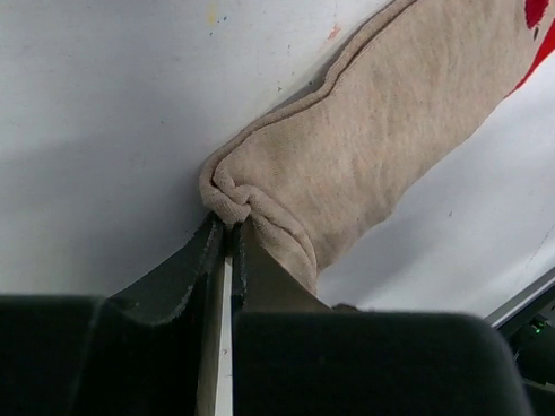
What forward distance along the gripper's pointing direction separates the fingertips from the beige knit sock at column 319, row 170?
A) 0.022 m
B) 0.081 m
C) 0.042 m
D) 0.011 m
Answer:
A) 0.022 m
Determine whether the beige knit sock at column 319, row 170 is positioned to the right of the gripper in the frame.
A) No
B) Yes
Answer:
B) Yes
